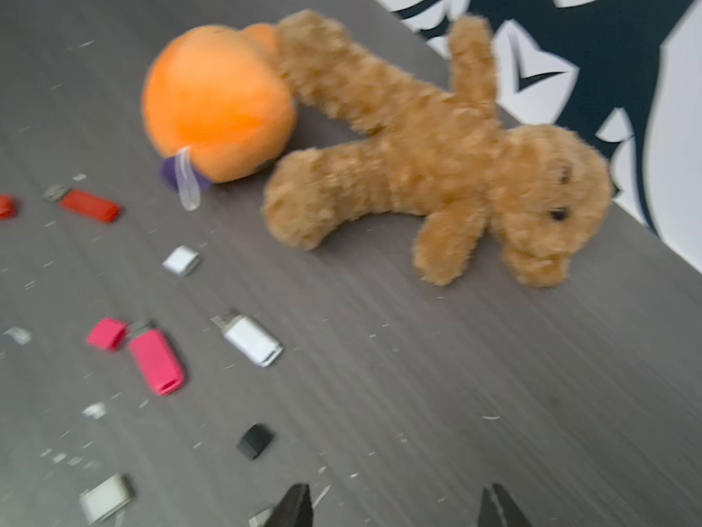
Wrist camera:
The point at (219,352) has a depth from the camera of 28.7 centimetres.
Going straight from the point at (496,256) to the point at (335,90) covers 20.1 centimetres.
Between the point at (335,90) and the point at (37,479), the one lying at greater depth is the point at (335,90).
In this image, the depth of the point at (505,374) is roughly 28.7 centimetres.
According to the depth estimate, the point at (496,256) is 35.0 centimetres from the camera.
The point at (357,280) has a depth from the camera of 32.5 centimetres.
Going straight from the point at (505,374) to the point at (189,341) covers 24.7 centimetres.
